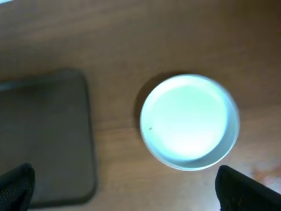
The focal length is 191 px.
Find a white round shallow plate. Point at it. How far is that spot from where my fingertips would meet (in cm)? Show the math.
Where the fingertips would meet: pixel (123, 174), depth: about 9.5 cm
White round shallow plate: pixel (190, 119), depth: about 39.5 cm
Ahead = object depth - fingertip depth = 39.5 - 9.5 = 30.0 cm
Right of the fingertips: about 13.9 cm
Down from the fingertips: about -0.3 cm
Total distance = sqrt(ahead^2 + right^2 + down^2) = sqrt(30.0^2 + 13.9^2 + (-0.3)^2) = 33.1 cm
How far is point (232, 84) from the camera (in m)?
0.404
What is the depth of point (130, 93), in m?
0.430
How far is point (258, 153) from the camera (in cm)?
37.1
